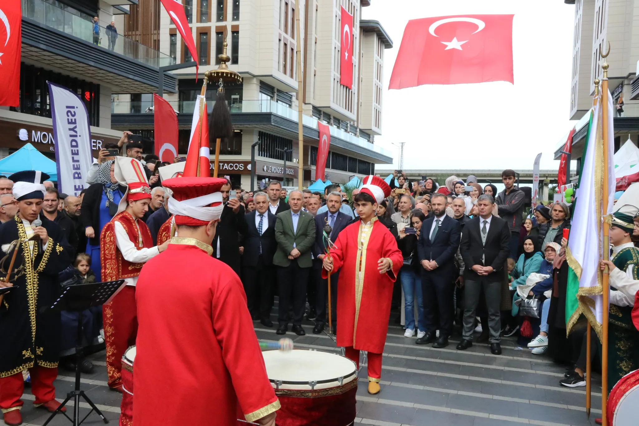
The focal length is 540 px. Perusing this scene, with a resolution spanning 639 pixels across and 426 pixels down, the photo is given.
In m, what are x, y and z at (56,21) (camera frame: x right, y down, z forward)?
(-8.59, -6.25, 17.50)

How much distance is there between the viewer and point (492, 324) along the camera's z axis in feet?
24.8

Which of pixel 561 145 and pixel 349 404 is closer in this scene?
pixel 349 404

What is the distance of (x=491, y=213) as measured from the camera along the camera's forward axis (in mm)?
7742

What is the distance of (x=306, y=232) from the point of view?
27.7 feet

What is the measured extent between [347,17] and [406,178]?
5.28m

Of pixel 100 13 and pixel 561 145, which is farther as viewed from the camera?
pixel 561 145

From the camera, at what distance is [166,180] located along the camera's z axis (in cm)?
254

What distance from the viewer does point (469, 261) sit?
25.1 feet

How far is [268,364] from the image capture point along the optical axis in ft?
11.8

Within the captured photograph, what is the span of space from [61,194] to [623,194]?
8117mm

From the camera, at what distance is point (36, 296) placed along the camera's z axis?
15.9ft

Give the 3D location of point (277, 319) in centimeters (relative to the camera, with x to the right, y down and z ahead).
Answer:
(-73, 184, 930)

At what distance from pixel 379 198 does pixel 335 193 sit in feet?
9.40

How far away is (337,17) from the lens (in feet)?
167

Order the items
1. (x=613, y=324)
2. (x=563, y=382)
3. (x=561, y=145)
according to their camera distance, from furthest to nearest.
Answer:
(x=561, y=145) > (x=563, y=382) > (x=613, y=324)

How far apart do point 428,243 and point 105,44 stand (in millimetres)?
16680

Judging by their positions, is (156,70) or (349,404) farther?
(156,70)

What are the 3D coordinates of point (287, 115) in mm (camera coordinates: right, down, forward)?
(-2119, -6451, 35531)

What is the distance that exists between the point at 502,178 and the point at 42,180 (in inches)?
302

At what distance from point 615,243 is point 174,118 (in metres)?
8.14

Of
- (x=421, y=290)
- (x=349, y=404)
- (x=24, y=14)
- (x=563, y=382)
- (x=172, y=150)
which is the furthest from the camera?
(x=24, y=14)

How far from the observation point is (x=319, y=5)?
49562 millimetres
